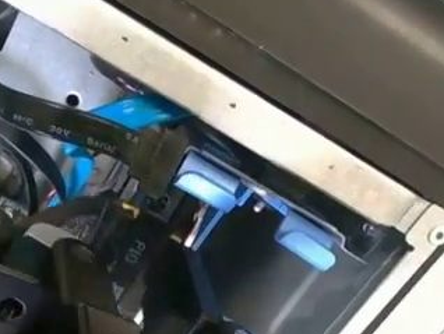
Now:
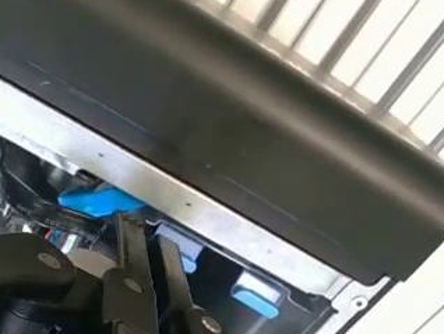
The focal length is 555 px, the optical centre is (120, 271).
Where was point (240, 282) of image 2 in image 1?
[285, 228]
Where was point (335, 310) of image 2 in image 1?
[410, 247]
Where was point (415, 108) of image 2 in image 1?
hidden
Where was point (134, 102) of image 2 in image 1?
out of view
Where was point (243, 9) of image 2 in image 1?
out of view
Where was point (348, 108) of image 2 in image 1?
out of view
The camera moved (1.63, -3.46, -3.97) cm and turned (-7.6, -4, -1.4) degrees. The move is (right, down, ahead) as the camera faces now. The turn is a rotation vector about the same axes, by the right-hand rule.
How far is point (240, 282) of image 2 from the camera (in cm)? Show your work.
Match in image 1: (285, 228)
Lens distortion: small
Corrected for the turn = (285, 228) rotated by (7.6, 4, 1.4) degrees = (334, 155)
Disparity in y = 155 - 282 = -127 px
Pixels from centre = 155 - 271 = -116 px
Depth = (focal length * move down - pixels from centre * move ahead) / disparity = (555 * (-3.46) - (-116) * (-3.97)) / (-127) = (-1920.3 - 460.52) / (-127) = -2380.82 / (-127) = 18.7 cm
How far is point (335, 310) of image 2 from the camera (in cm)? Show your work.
Match in image 1: (410, 247)
Lens distortion: small
Corrected for the turn = (410, 247) rotated by (7.6, 4, 1.4) degrees = (467, 178)
Disparity in x = 467 - 335 = 132 px
Pixels from centre = 467 - 120 = 347 px
Depth = (focal length * move right - pixels from centre * move ahead) / disparity = (555 * 1.63 - 347 * (-3.97)) / 132 = (904.65 - (-1377.59)) / 132 = 2282.24 / 132 = 17.3 cm
